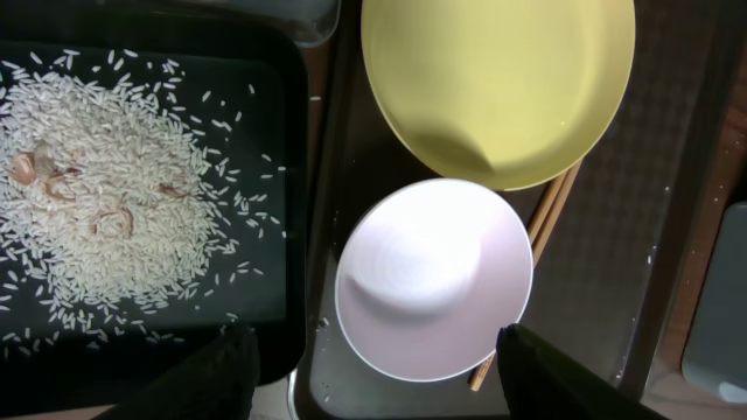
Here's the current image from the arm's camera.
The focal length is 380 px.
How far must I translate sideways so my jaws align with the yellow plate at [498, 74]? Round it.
8 centimeters to the right

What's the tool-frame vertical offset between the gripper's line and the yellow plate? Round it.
4 centimeters up

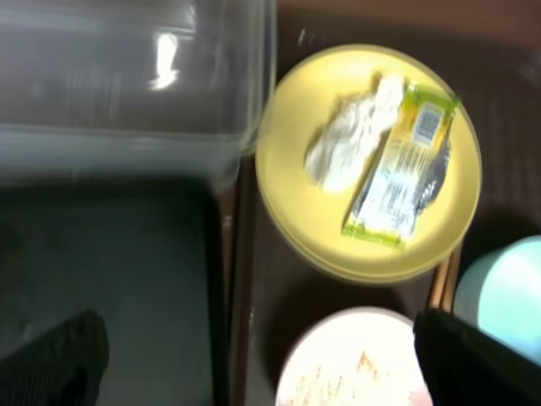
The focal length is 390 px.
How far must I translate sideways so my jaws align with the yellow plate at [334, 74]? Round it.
6 centimeters to the right

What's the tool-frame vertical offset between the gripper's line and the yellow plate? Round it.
2 centimeters up

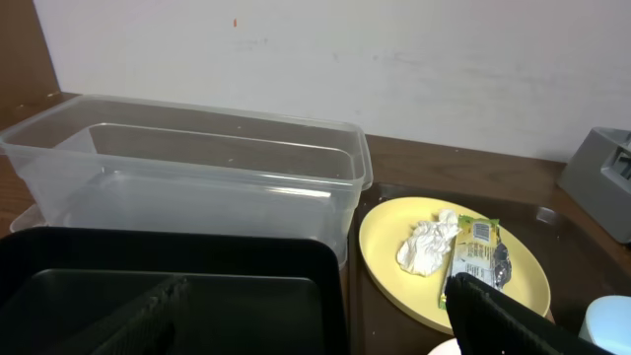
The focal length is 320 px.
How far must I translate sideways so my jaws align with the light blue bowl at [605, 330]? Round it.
21 centimeters to the right

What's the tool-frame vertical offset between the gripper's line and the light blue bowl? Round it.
13 centimeters down

